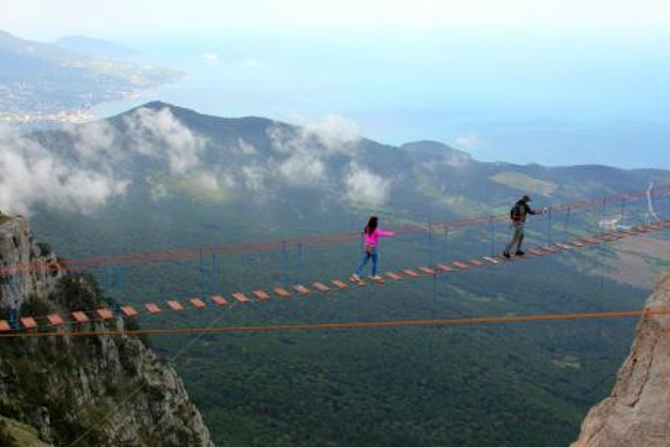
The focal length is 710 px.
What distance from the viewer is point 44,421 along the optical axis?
38401 mm

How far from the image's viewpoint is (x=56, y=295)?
171 feet

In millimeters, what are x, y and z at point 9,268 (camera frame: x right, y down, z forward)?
(-20107, 2749, 43344)

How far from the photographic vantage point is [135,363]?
5279 cm

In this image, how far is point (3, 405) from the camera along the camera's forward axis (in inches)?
1408

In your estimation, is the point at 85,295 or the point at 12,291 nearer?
the point at 12,291

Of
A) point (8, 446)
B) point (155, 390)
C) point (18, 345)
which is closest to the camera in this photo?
point (8, 446)

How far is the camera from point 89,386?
1903 inches

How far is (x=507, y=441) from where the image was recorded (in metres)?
78.7

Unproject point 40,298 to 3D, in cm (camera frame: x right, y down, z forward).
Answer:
(-2081, 530, 4958)

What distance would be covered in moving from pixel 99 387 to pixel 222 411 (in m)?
27.3

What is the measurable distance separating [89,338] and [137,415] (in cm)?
678

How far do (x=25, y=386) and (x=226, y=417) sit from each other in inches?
1382

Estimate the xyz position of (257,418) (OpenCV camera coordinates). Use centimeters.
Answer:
(-823, 2069, 7524)

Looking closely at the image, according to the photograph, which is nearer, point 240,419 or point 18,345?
point 18,345

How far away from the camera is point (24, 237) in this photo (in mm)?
48292

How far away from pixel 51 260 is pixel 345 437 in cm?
3785

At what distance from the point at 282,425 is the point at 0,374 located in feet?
129

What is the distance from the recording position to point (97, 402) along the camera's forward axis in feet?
157

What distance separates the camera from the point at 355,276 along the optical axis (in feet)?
84.8

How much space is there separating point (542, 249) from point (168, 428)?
33534 mm

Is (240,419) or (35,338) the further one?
(240,419)

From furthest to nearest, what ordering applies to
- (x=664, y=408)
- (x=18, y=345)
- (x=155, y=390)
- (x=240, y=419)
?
(x=240, y=419)
(x=155, y=390)
(x=18, y=345)
(x=664, y=408)
